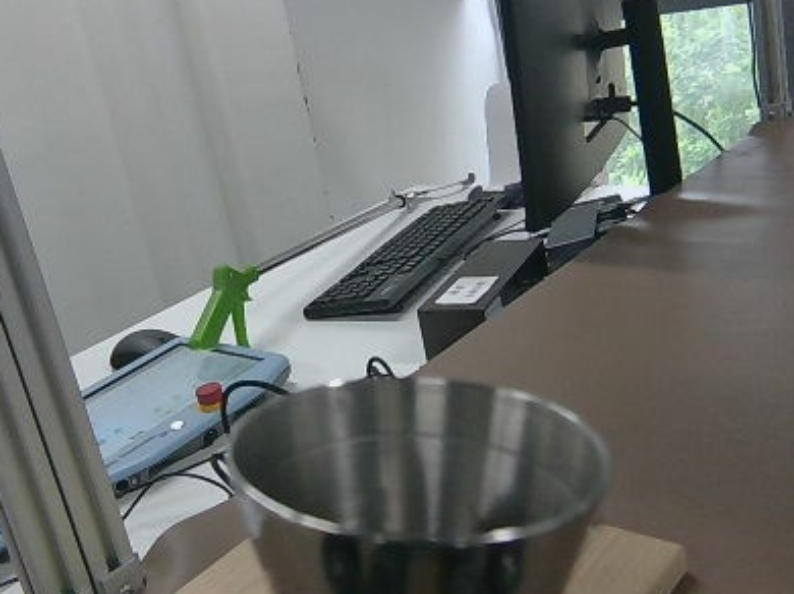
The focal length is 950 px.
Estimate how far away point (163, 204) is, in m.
2.881
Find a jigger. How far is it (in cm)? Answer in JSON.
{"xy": [418, 507], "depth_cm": 18.2}
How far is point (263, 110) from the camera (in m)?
2.542
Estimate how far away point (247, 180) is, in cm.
267.4
